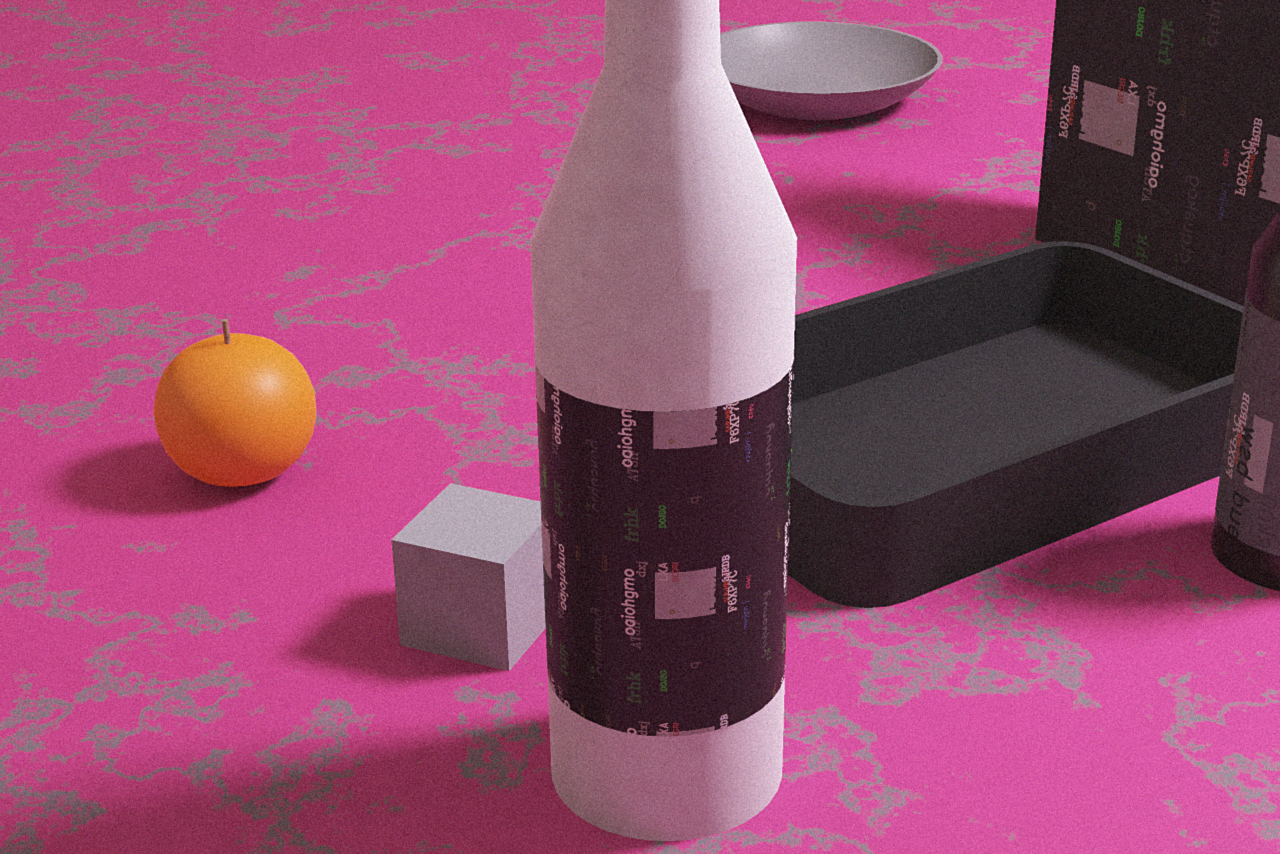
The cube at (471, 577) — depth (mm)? 677
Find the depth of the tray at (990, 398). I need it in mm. 870
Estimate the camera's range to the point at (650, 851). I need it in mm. 600
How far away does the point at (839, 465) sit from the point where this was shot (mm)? 815
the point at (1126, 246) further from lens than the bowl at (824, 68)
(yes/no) No
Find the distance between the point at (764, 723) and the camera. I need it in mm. 603
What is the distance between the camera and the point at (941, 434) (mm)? 839
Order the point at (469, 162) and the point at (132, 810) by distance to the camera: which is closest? point at (132, 810)
